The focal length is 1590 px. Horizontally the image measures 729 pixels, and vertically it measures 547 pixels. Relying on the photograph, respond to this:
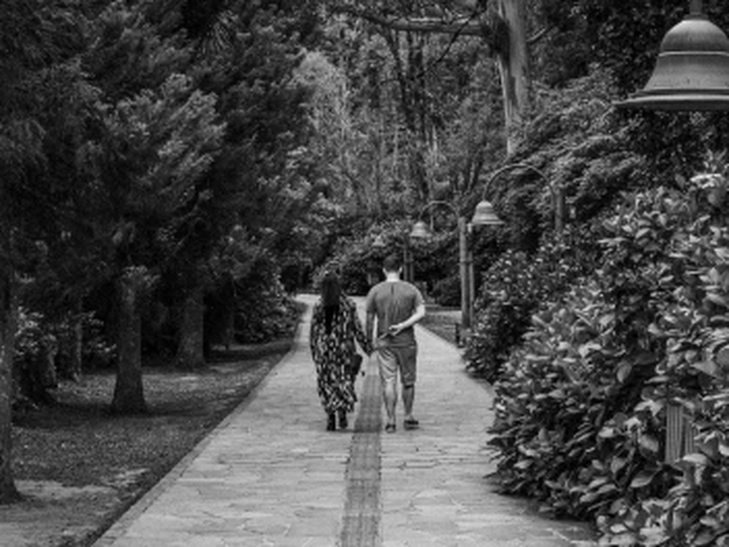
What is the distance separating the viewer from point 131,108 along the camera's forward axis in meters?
15.4

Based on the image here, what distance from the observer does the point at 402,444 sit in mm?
16234

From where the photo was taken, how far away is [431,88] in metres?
53.9

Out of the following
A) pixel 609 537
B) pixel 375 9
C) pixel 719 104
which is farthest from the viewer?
pixel 375 9

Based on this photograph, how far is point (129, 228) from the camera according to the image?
1839 centimetres

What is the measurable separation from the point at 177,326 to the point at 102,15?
16.6m

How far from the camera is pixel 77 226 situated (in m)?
13.4

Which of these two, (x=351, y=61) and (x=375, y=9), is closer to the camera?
(x=375, y=9)

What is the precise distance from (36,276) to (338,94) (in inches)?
1806

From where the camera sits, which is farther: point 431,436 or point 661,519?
point 431,436

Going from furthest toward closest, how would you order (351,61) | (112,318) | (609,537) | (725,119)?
(351,61)
(112,318)
(725,119)
(609,537)

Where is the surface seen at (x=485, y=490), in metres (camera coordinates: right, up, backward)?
(0.97, -1.73, -12.71)

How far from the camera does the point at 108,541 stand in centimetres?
1052

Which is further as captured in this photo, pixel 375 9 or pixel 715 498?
pixel 375 9

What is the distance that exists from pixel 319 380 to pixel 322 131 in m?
41.0

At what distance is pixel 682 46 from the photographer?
288 inches

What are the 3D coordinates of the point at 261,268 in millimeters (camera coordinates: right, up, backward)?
(-1842, 92, -28680)

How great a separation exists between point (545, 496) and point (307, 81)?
44.7 feet

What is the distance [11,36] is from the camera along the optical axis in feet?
39.5

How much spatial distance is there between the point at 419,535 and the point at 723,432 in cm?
374

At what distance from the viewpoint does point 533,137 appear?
26687 millimetres

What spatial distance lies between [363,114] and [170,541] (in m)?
52.8

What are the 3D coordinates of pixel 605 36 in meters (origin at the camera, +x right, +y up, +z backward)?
(2.38, 2.34, -15.72)
